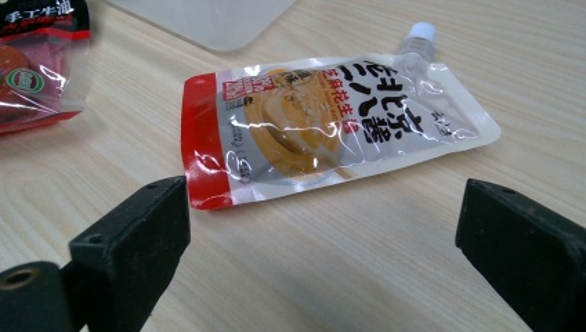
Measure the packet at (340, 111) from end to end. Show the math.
True size: about 16.5 cm
Endpoints: (182, 149), (459, 84)
Size in the image = sqrt((459 - 182)^2 + (149 - 84)^2) = 285 px
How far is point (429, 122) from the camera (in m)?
0.163
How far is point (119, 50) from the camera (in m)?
0.213
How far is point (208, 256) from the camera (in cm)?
13.7
